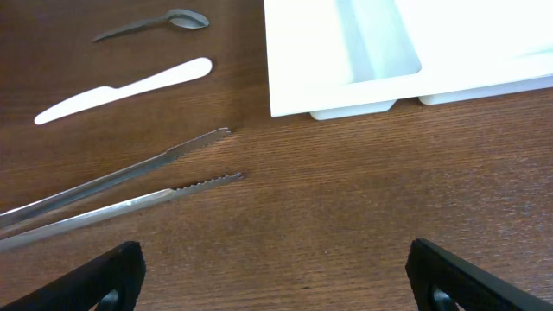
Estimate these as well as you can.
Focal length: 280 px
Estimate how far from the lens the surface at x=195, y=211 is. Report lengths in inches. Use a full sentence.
Along the camera's viewing axis, the surface at x=195, y=211 is 7.7 in out.
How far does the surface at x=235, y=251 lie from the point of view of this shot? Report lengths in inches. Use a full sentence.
From the lens, the surface at x=235, y=251 is about 7.0 in away.
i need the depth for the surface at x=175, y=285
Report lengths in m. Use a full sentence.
The distance between the lens and the surface at x=175, y=285 is 0.174 m.
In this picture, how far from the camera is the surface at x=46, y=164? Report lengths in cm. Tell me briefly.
The depth of the surface at x=46, y=164 is 23.7 cm.
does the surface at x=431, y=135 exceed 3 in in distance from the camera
Yep.
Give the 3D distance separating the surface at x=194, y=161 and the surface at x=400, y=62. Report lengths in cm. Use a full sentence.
A straight line from the surface at x=194, y=161 to the surface at x=400, y=62 would be 16.7 cm long.
